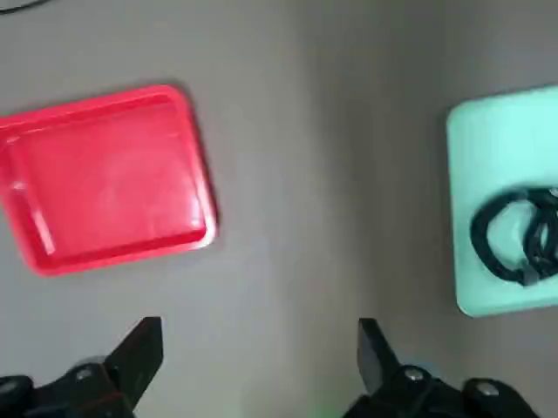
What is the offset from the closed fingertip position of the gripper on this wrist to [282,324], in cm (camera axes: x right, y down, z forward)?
(1.3, 15.5, 47.0)

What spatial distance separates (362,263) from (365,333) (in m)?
0.490

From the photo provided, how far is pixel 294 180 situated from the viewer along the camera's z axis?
566mm

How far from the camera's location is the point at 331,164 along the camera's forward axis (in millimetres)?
560

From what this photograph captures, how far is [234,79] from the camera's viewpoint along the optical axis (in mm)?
529

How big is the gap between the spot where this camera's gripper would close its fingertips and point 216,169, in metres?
0.434

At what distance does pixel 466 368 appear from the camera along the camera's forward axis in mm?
649

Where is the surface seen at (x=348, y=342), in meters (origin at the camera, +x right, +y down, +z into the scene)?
(0.128, 0.243, 0.636)

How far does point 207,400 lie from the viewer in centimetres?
66.4

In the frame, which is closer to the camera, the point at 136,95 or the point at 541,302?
the point at 136,95

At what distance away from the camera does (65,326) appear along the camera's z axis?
625mm

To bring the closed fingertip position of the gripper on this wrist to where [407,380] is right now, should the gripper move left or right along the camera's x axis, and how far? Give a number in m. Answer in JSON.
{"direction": "right", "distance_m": 0.043}

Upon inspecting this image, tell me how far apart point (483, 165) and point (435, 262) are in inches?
7.21

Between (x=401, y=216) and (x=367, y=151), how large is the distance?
0.417 feet

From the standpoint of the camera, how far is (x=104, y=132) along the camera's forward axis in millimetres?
545

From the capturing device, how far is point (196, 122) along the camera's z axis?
0.544m

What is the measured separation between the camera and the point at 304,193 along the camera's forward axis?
571 millimetres

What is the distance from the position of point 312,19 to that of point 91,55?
346 millimetres

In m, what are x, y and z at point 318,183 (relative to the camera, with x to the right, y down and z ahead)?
(0.064, -0.051, 0.567)

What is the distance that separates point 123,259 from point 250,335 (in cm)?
26.6

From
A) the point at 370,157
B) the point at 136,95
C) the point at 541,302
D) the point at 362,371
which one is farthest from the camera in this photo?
the point at 541,302

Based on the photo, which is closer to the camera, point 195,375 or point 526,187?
point 526,187

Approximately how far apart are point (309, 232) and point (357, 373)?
0.301 metres

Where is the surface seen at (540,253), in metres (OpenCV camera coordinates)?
(0.451, 0.069, 0.580)

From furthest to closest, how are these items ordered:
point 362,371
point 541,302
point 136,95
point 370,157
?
point 541,302 → point 370,157 → point 136,95 → point 362,371

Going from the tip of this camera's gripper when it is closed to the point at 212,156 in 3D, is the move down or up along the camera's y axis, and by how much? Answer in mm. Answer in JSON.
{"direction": "up", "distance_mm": 145}

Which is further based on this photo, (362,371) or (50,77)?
(50,77)
